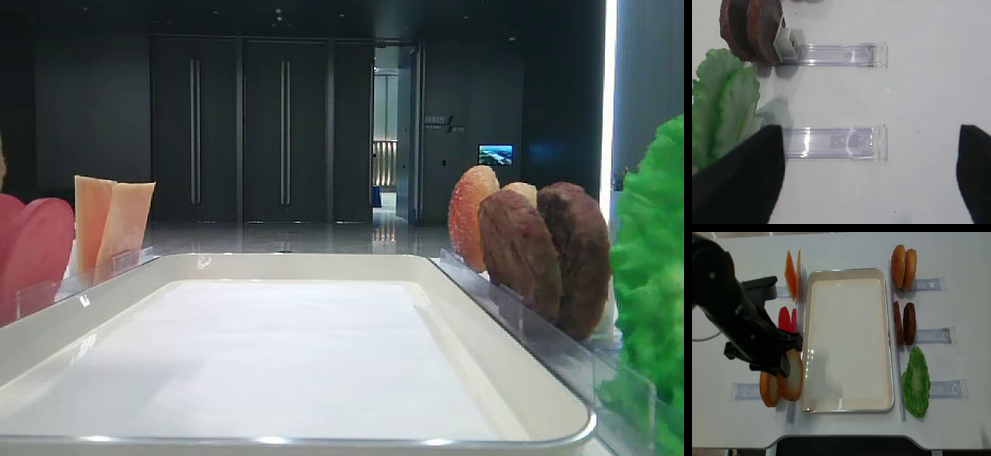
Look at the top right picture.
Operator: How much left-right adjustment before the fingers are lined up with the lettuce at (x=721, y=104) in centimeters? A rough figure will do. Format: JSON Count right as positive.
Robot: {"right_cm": -12}
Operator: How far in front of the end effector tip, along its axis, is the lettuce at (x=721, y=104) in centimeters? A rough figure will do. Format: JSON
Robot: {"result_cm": 13}
